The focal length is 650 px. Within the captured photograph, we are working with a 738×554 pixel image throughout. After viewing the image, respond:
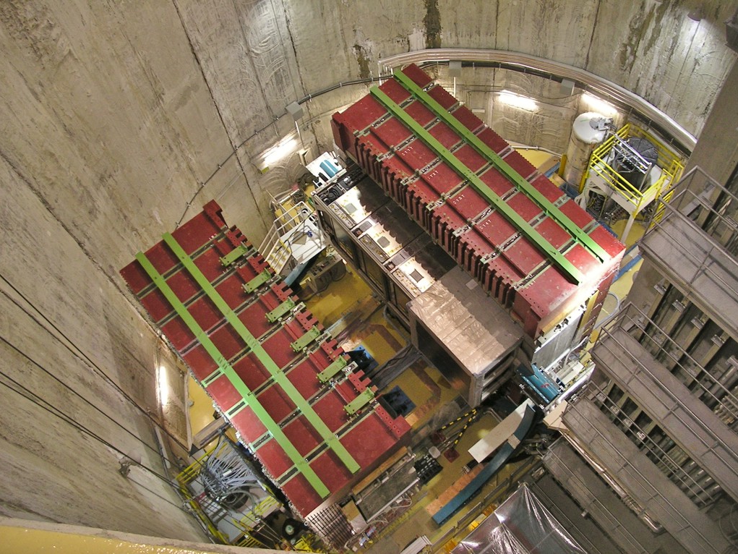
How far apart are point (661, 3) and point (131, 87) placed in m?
11.2

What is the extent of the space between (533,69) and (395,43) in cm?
374

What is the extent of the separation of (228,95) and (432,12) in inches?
226

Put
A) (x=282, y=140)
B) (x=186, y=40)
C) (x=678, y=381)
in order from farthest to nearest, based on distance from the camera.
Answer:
(x=282, y=140), (x=186, y=40), (x=678, y=381)

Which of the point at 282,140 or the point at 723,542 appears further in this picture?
the point at 282,140

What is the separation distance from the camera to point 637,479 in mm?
9982

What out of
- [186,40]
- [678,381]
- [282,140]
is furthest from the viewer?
[282,140]

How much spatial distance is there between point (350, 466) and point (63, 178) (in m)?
7.33

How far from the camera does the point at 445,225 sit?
13.3m

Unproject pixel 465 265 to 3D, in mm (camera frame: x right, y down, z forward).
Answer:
(1995, -248, 13468)

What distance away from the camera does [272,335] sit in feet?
43.5

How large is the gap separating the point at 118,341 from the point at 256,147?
6.46 metres

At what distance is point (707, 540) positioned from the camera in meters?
9.22

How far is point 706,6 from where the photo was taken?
1316cm

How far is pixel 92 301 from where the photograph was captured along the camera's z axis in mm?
12386

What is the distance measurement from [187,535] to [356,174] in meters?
8.59

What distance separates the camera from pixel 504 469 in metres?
15.1

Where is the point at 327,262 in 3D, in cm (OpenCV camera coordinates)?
(-114, -38, 1759)

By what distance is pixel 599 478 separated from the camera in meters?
11.7

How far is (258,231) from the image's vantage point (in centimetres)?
1850

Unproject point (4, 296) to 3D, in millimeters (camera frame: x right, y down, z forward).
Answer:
(-5360, 282, 9550)

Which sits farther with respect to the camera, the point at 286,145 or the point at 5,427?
the point at 286,145

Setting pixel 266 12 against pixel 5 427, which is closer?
pixel 5 427
